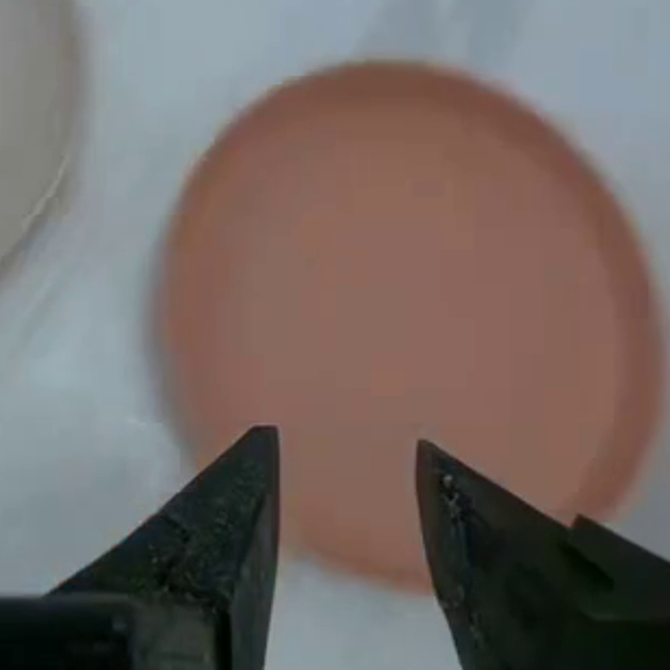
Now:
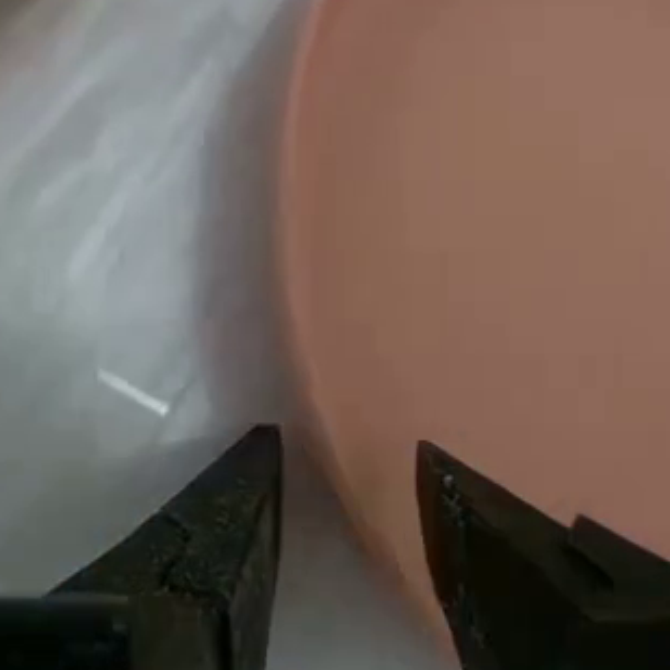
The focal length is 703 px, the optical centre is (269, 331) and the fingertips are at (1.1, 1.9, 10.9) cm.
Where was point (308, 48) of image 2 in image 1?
[178, 234]
